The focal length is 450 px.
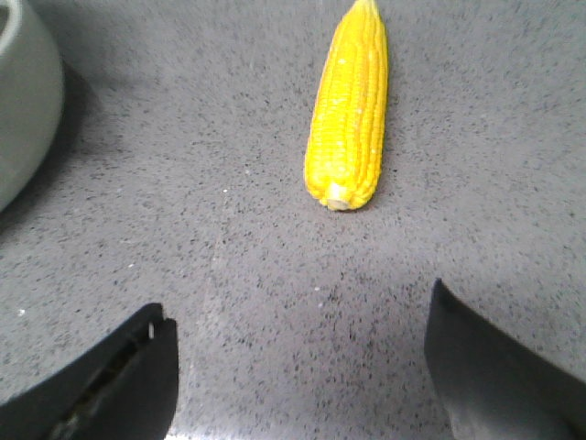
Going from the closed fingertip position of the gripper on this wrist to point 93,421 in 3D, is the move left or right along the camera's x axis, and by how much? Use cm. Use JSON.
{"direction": "left", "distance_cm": 3.5}

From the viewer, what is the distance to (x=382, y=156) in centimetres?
33.1

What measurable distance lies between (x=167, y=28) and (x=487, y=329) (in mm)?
379

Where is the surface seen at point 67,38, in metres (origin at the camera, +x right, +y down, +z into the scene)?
(-0.193, -0.148, 0.394)

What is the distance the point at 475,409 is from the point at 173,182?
0.277 m

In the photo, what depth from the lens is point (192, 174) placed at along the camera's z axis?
33.4 cm

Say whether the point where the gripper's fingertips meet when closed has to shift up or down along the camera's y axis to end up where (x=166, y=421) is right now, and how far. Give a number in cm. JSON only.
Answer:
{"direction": "down", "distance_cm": 1.8}

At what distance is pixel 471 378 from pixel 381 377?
0.195 metres

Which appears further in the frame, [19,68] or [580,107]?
[580,107]

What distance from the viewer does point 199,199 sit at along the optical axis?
32.5cm

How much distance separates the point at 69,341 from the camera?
0.290m

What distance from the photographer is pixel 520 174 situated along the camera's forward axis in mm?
320

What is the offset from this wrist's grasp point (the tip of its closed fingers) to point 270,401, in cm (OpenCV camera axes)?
(-1.5, 8.2, 15.4)

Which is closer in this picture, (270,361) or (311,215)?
(270,361)

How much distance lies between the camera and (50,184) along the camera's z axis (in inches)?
13.24

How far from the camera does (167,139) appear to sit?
347 mm

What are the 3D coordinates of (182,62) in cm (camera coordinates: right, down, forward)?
(-8.9, -12.1, 37.6)

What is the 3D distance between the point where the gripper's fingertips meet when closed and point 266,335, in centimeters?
17.6

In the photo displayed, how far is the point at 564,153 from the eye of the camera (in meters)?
0.325

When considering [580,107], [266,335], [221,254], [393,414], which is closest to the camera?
[393,414]

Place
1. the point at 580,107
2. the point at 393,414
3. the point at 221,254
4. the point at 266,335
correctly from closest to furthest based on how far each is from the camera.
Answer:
the point at 393,414
the point at 266,335
the point at 221,254
the point at 580,107

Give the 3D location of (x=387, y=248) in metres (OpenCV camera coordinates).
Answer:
(0.066, 0.027, 0.304)

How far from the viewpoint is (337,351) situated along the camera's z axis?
0.917 ft

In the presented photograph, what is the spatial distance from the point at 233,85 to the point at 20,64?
14.6 centimetres

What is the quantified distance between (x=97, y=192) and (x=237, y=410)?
0.182 meters

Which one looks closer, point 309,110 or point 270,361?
point 270,361

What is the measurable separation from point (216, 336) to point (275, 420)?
0.061 m
